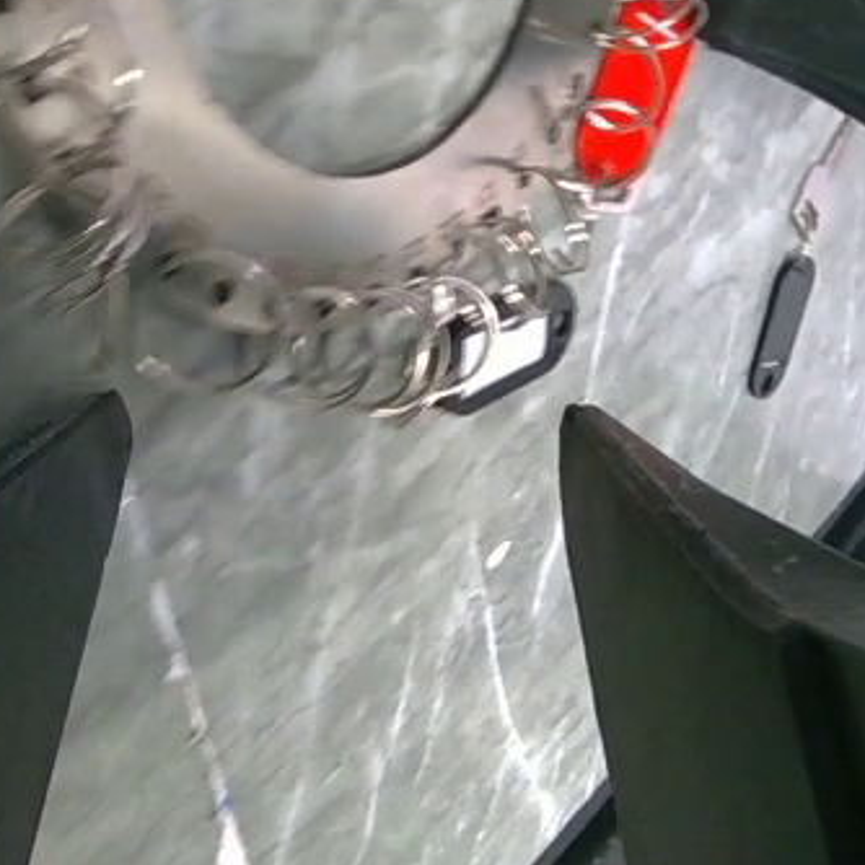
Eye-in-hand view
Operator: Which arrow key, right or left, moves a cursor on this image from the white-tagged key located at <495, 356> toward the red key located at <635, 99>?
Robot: right
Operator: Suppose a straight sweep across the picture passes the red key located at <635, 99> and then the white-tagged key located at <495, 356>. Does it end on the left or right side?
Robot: left
